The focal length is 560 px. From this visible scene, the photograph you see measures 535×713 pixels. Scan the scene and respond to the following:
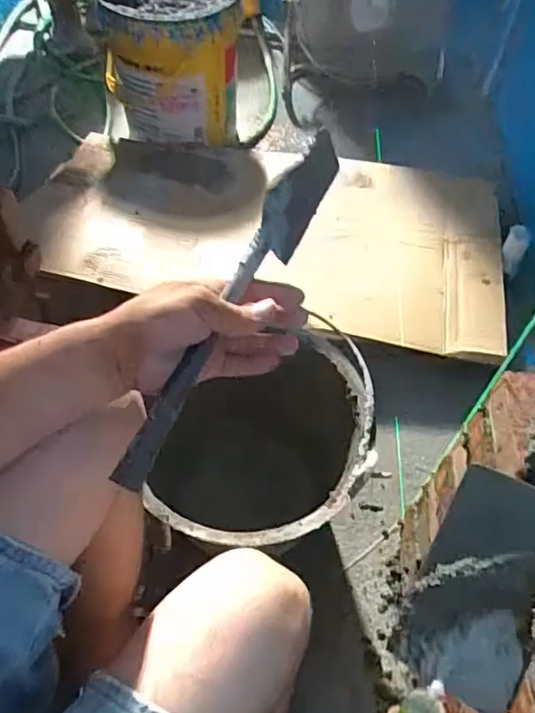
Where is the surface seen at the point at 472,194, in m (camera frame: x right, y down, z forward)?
(0.430, -0.340, 1.160)

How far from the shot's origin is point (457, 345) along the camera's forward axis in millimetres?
1045

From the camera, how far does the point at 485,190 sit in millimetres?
1148

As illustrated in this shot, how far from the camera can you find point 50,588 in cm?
44.1

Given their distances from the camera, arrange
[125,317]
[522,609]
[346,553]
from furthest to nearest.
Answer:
[346,553] > [522,609] > [125,317]

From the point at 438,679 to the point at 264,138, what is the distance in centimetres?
132.6

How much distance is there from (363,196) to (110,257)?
1.833 feet

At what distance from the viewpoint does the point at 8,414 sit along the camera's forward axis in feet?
1.249

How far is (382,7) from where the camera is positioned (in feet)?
4.533

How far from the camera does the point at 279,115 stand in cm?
149.2

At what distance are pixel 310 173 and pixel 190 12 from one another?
0.941 m

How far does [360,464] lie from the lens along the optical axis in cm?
64.7

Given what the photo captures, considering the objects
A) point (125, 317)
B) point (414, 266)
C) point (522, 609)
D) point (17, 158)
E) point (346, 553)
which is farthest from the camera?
point (17, 158)

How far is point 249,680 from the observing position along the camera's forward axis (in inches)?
17.43

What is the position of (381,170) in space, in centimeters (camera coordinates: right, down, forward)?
(25.7, -42.0, 124.0)

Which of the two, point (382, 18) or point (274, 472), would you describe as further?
point (382, 18)

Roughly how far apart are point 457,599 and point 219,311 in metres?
0.296

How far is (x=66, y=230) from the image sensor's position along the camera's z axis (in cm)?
106.2

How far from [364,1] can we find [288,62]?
34.6cm

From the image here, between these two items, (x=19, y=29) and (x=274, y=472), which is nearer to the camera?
(x=274, y=472)

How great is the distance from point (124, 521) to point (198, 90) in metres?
0.959

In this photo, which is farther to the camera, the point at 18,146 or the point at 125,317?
the point at 18,146

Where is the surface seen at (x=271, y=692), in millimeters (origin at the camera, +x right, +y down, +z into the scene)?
(3, 265, 449)
